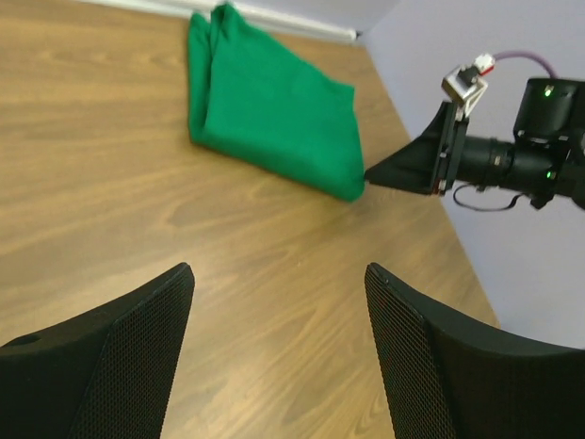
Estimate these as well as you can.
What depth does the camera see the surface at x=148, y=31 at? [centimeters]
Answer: about 39.9 centimeters
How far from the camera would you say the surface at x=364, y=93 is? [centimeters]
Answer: about 68.0 centimeters
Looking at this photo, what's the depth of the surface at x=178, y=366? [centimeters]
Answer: about 29.8 centimeters
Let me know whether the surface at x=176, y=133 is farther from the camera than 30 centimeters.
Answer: yes
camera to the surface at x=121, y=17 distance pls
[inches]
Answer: about 15.1 inches
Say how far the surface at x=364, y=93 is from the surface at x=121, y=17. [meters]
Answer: about 0.430 meters
